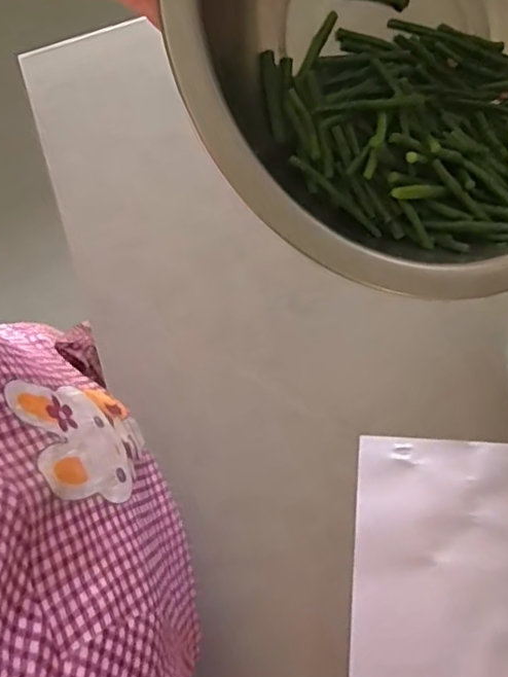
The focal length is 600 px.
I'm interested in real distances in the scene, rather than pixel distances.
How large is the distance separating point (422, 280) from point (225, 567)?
25.8cm

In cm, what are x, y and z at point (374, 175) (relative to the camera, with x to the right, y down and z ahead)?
(7.2, -9.8, 34.2)

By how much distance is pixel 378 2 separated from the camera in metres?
0.368

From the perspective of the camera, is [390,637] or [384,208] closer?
[384,208]

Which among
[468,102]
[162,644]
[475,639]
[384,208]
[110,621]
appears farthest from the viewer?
[475,639]

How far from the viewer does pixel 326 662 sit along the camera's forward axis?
0.444 metres

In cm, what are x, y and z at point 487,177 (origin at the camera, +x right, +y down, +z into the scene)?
(14.6, -10.1, 35.0)

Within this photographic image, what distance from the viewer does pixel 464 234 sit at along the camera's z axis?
0.350 meters

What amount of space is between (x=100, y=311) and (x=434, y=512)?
0.290 metres

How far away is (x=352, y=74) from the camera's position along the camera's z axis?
35.7 centimetres

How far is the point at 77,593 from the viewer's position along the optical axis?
10.84 inches

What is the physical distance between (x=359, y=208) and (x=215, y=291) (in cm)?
17.2

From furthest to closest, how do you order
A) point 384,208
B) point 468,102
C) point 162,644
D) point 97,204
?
point 97,204
point 468,102
point 384,208
point 162,644

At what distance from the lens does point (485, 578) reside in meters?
0.430

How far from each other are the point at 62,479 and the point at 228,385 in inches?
7.56

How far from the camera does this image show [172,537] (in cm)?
39.5

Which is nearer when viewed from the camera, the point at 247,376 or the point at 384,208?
the point at 384,208

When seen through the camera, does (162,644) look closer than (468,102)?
Yes

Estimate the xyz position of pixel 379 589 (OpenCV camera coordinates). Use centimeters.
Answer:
(9.1, 17.1, 44.1)

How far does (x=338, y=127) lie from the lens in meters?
0.340

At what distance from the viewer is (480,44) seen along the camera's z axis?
38.3 cm

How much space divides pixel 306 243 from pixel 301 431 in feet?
0.638

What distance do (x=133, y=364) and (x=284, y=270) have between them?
0.136 meters
